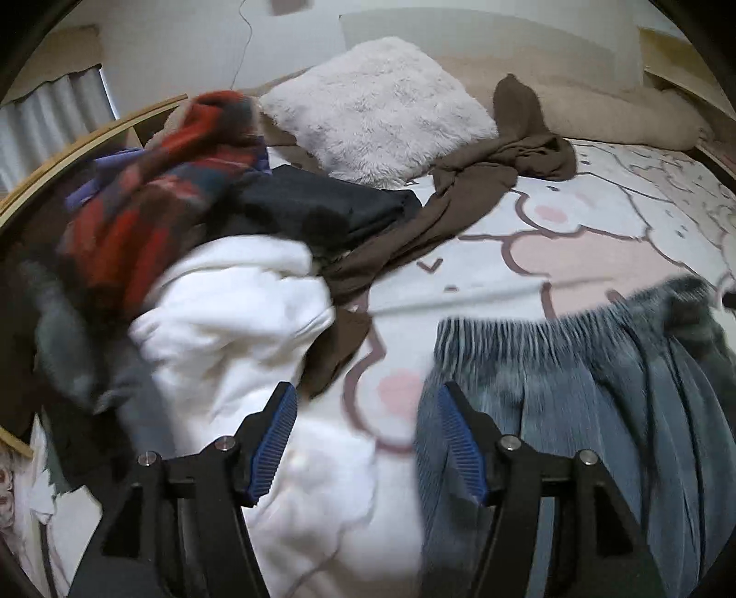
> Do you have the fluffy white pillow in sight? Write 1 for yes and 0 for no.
1
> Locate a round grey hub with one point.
The camera can't see the round grey hub from here.
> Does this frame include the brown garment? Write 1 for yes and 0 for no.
1
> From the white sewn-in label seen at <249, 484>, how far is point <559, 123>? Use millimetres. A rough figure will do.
This photo doesn't show any white sewn-in label.
